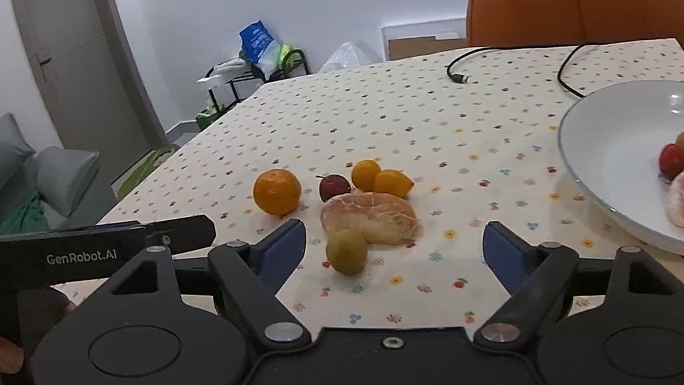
The small orange located at (364, 170) lies at roughly 28.6 centimeters from the camera.
Measured across, the yellow-green fruit located at (345, 248) comes to 2.6 centimeters.
